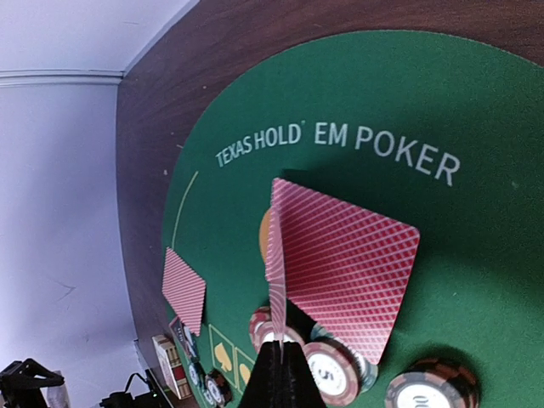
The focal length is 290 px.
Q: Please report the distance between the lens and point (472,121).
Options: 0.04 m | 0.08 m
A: 0.08 m
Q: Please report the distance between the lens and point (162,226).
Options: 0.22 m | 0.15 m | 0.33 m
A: 0.33 m
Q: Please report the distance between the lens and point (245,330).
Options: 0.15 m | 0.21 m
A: 0.21 m
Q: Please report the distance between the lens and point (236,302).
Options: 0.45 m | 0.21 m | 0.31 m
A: 0.21 m
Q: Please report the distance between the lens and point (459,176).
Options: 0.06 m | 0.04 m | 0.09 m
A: 0.09 m
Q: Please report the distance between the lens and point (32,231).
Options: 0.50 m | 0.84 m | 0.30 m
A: 0.50 m
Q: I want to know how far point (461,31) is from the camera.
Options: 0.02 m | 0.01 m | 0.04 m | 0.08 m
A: 0.08 m
